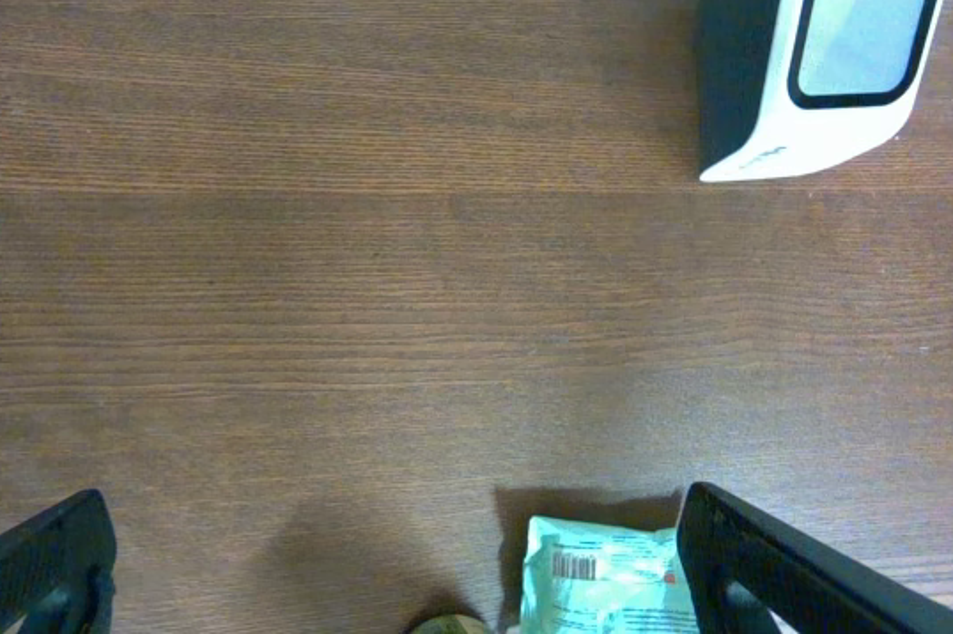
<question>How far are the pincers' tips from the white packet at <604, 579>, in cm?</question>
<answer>About 26.1 cm.</answer>
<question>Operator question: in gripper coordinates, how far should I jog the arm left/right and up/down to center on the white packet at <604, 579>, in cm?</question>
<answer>11.0 cm to the right and 18.9 cm down.</answer>
